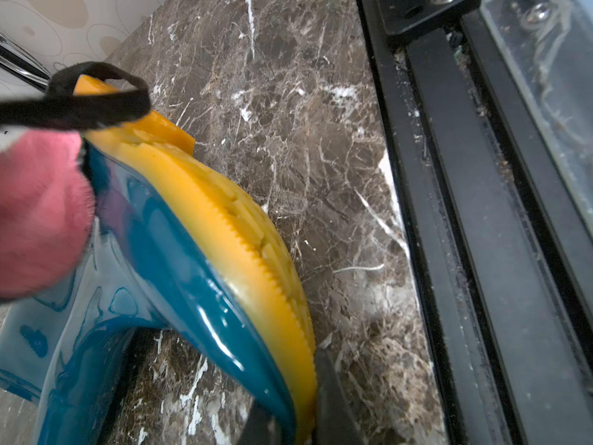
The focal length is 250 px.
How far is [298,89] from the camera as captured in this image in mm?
198

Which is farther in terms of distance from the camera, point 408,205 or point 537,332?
point 408,205

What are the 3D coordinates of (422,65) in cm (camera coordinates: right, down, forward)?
(7.6, -8.9, 15.0)

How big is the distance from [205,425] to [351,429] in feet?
0.436

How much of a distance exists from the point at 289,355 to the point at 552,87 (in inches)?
6.05

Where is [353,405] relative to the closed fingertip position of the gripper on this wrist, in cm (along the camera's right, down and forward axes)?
(2.6, 3.0, 2.2)

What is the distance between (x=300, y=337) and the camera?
0.071 metres

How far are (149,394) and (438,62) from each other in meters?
0.282

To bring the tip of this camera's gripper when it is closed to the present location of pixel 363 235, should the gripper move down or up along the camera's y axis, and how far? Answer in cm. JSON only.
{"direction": "up", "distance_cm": 4.3}

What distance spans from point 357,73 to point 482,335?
162mm

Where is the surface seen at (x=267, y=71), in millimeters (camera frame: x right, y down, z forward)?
(-27, -128, 226)

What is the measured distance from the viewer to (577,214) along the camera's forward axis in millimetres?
97

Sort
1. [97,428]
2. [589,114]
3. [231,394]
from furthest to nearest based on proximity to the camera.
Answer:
[97,428]
[231,394]
[589,114]

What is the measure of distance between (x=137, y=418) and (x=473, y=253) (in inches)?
9.38

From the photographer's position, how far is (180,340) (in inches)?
7.14

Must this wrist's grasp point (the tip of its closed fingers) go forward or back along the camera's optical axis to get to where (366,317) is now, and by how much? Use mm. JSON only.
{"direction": "forward", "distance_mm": 30}

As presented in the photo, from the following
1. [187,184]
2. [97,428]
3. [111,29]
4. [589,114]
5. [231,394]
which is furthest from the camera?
[111,29]

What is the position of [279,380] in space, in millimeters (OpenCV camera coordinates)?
(-4, 39, 66)

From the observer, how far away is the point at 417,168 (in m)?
0.135

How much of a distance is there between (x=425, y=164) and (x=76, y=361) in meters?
0.231

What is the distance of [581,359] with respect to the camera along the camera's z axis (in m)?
0.088

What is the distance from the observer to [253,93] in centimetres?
22.6

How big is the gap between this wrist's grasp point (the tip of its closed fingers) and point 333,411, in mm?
32

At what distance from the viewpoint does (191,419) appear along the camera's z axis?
158 millimetres

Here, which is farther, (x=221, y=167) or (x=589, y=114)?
(x=221, y=167)

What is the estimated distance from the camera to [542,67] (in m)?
0.115

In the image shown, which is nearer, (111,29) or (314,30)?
(314,30)
